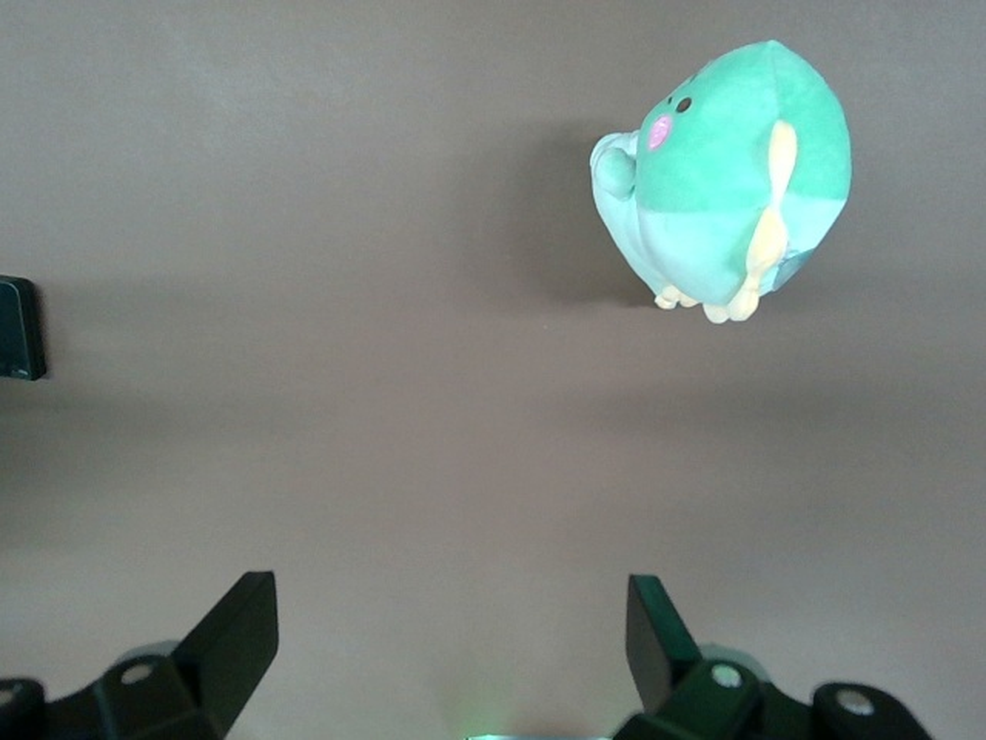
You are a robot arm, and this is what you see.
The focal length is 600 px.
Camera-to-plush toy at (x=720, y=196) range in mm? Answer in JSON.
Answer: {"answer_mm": 279}
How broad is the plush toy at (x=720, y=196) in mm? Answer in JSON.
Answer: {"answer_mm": 107}
